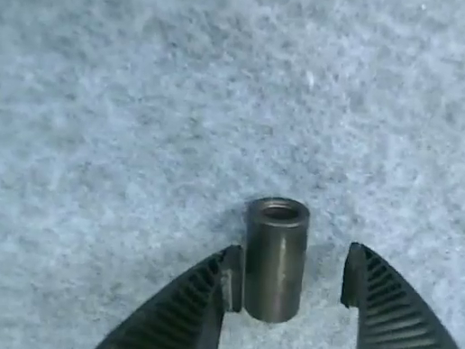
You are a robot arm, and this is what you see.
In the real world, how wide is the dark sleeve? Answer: 0.6 inches
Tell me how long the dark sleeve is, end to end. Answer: 1.4 inches
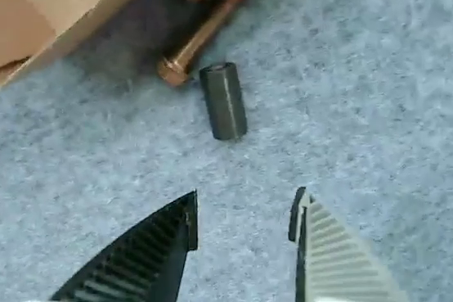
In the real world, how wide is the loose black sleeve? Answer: 0.7 inches
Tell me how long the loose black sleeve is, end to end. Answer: 1.4 inches
